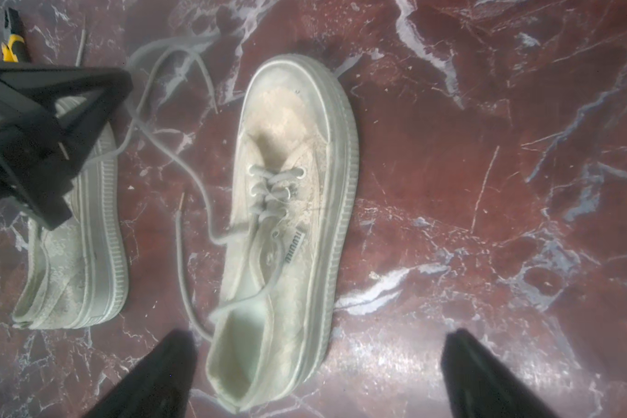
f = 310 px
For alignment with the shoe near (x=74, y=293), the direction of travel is left.
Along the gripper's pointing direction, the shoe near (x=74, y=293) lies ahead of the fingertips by 6.4 inches.
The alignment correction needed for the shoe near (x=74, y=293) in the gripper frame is 9.8 inches to the left and 6.3 inches down.
